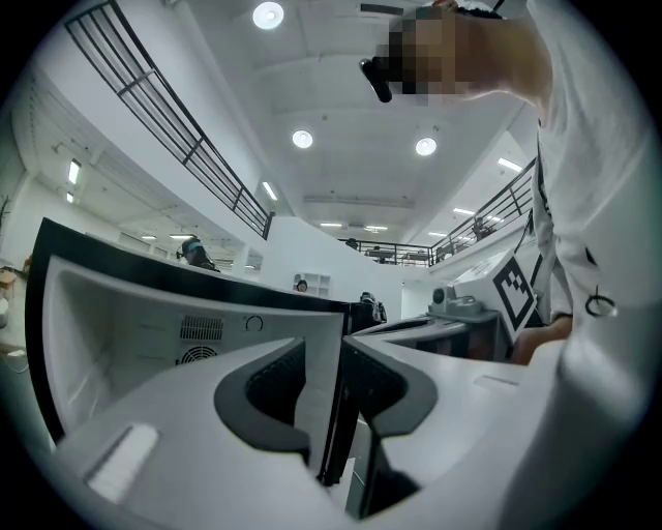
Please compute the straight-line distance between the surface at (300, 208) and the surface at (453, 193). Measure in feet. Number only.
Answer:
21.3
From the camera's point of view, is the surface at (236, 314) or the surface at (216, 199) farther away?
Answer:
surface at (216, 199)
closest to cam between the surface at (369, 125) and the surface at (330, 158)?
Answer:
surface at (369, 125)
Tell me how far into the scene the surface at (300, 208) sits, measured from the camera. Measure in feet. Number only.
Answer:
23.8
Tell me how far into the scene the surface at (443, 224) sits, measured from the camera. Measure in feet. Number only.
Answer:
22.1
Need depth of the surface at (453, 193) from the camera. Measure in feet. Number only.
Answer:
14.7
